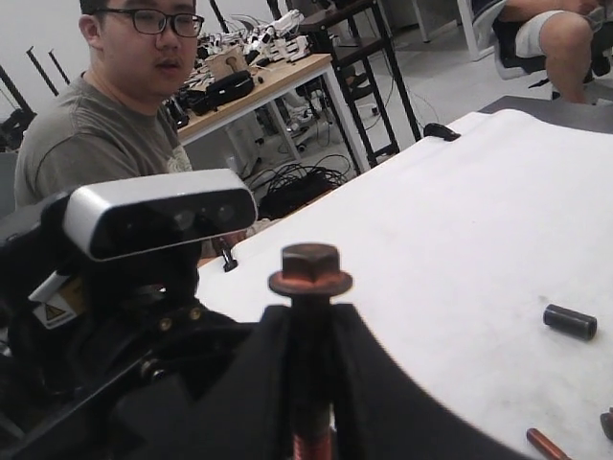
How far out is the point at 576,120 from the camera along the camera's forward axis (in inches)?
25.51

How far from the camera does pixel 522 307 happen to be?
1.356ft

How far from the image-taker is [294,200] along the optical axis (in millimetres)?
2147

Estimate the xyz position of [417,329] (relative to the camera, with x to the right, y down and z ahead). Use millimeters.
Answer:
(103, 112, 441)

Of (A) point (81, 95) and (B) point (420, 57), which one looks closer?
(A) point (81, 95)

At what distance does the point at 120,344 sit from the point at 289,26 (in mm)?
2015

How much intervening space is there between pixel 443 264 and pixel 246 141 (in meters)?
2.878

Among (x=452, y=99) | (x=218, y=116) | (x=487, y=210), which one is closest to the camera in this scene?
(x=487, y=210)

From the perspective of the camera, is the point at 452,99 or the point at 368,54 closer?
the point at 368,54

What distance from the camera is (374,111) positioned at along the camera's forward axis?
3.258m

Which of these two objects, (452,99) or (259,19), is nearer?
(452,99)

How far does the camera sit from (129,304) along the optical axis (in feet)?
0.650

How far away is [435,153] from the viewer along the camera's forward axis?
0.733 m

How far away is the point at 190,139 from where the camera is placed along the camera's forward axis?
1.727 meters

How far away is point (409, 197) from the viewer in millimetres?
651

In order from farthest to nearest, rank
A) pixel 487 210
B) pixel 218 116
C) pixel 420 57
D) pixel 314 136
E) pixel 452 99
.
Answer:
pixel 420 57, pixel 314 136, pixel 452 99, pixel 218 116, pixel 487 210

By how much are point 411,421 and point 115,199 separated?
0.140 meters

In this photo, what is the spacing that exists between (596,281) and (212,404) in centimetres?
42.4

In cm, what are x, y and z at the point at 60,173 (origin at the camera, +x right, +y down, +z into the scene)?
(-31.4, -4.5, 60.7)

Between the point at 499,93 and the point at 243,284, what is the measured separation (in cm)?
257.8

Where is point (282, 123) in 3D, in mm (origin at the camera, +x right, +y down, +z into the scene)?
(-166, -583, 3184)

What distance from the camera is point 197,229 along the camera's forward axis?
0.195 meters

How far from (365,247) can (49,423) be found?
18.06 inches
